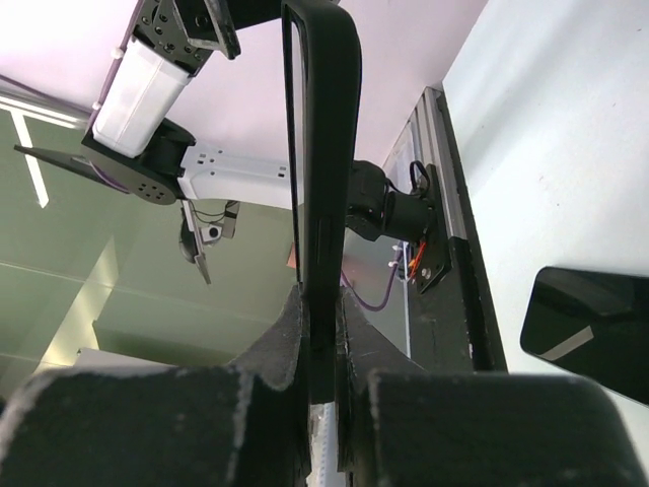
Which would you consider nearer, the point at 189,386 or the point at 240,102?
the point at 189,386

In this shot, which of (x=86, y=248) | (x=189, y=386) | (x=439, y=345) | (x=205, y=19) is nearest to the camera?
(x=189, y=386)

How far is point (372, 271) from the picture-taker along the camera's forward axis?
29.64 inches

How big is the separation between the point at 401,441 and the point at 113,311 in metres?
2.058

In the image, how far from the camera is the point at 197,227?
2.727ft

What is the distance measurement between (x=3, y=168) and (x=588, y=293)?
5.566 feet

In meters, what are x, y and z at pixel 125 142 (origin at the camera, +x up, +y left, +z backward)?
(0.116, 0.228, -0.440)

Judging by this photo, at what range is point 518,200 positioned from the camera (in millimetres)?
380

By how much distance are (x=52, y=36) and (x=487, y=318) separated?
86.1cm

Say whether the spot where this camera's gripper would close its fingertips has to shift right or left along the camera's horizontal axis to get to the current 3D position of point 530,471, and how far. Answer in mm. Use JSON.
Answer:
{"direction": "right", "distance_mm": 16}

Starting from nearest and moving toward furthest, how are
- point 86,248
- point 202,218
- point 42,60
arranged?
point 42,60, point 202,218, point 86,248

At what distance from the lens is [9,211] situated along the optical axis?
1.448 m

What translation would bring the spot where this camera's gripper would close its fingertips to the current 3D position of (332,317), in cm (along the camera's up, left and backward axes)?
(-0.3, -0.2, 3.8)

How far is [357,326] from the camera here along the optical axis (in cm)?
10.0

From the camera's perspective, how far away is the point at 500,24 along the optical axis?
0.512 m

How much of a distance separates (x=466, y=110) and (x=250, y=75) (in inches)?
15.91

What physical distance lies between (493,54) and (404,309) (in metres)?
0.359

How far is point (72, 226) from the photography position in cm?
150.1

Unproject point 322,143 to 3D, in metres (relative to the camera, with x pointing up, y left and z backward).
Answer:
(0.024, 0.001, -0.093)

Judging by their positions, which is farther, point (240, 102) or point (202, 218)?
point (202, 218)

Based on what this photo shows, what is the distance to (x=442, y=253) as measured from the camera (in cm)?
48.0

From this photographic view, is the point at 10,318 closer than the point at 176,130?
No

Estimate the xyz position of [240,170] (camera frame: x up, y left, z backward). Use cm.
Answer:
(9.5, 11.1, -50.0)

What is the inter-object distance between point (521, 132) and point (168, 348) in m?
1.975

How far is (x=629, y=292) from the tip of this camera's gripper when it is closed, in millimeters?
205

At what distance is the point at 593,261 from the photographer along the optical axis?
0.277 metres

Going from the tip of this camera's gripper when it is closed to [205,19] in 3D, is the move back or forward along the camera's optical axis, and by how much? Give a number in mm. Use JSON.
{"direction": "forward", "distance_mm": 57}
